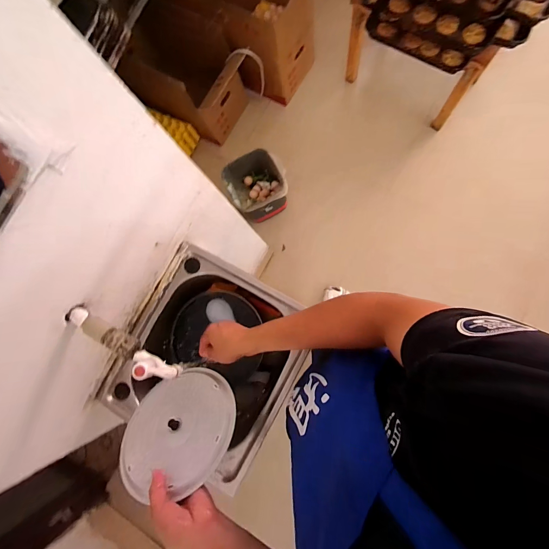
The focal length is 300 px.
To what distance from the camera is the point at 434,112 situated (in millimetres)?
1546

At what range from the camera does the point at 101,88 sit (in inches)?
15.04

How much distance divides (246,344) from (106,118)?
0.397 m

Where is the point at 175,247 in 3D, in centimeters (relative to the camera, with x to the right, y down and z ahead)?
(-22.8, -6.2, 71.1)

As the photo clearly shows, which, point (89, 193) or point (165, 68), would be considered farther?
point (165, 68)

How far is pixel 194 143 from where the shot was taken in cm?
154.0

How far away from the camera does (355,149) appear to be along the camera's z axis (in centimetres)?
169.0

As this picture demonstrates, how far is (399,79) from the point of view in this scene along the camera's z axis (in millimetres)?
1518

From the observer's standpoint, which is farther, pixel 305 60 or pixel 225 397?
pixel 305 60

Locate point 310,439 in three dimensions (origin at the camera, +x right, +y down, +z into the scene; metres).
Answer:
(0.051, 0.226, 0.423)

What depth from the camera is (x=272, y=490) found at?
0.609 metres

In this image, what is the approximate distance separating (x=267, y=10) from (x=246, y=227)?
1125mm

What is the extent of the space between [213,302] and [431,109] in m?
1.569

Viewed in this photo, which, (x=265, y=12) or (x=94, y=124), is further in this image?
(x=265, y=12)

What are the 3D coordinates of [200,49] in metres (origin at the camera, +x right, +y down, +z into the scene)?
(-0.390, -1.189, 1.583)

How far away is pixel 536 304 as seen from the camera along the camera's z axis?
1.259 metres

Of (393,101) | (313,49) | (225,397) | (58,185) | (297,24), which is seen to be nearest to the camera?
(58,185)

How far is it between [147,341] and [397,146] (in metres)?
1.613

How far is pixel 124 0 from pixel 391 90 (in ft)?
4.144

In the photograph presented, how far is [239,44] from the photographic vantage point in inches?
49.21

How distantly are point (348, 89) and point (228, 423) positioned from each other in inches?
65.26

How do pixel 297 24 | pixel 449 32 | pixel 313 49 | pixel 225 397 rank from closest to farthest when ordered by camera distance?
pixel 225 397
pixel 449 32
pixel 297 24
pixel 313 49

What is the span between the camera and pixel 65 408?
62.6cm
